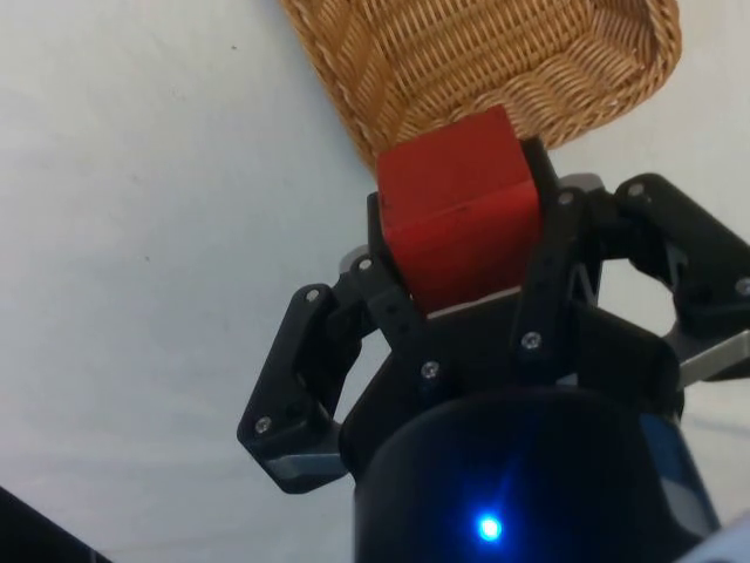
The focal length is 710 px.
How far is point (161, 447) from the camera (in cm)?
68.4
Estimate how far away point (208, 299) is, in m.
0.576
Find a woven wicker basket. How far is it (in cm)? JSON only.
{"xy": [404, 67], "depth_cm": 45.1}
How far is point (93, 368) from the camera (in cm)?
61.3
